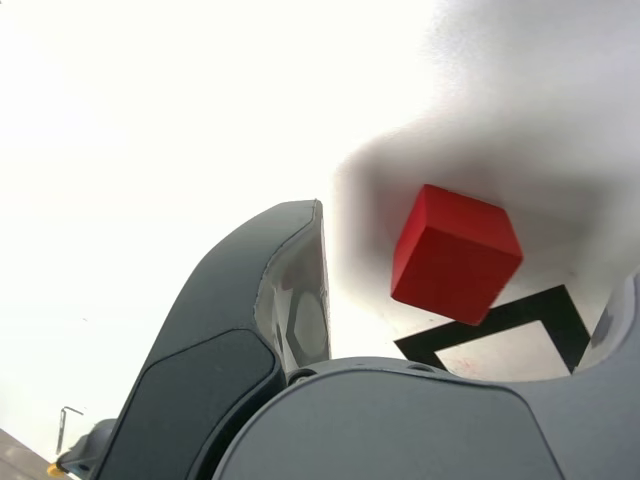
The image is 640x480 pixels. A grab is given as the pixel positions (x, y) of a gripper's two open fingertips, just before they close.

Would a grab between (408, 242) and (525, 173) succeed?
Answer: No

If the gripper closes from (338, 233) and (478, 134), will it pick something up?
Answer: No

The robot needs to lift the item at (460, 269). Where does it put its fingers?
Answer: [[385, 279], [525, 191]]

